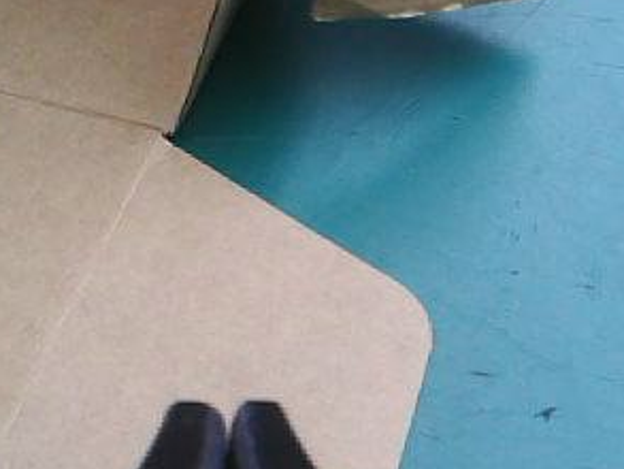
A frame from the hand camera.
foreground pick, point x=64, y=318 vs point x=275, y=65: point x=64, y=318
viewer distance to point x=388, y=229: 31 centimetres
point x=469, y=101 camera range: 34 centimetres
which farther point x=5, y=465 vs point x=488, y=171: point x=488, y=171
